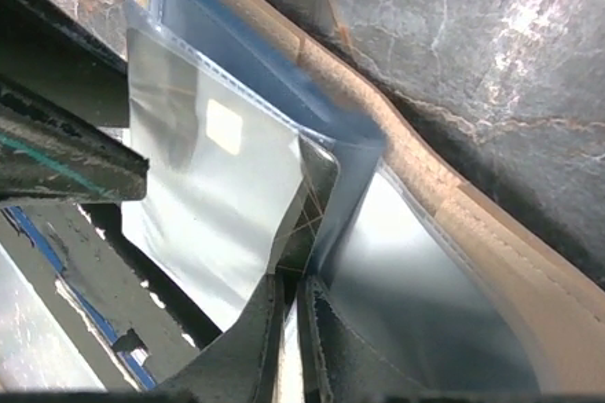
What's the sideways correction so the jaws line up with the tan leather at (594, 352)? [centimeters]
Right 5.0 cm.
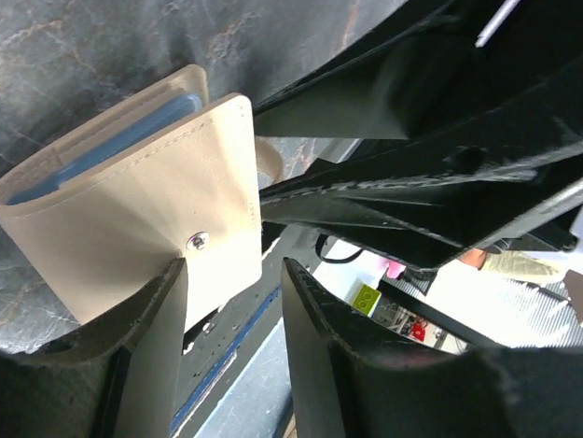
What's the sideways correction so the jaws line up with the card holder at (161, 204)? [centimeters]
Left 2.1 cm.
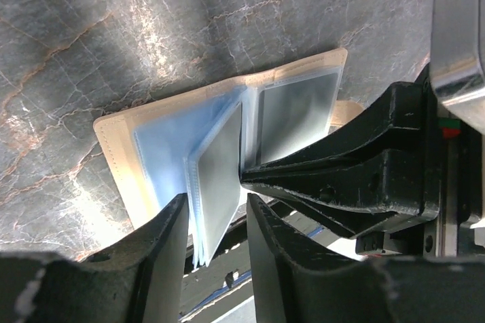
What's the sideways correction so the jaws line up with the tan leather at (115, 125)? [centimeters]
Left 5.0 cm.
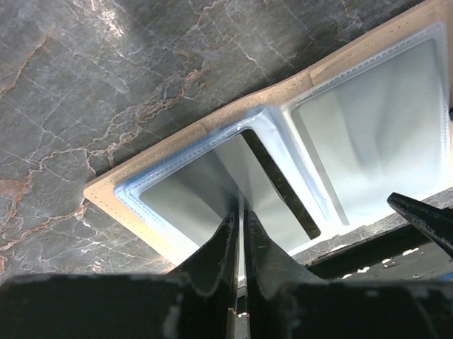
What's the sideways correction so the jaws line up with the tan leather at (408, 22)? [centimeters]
Right 5.8 cm.
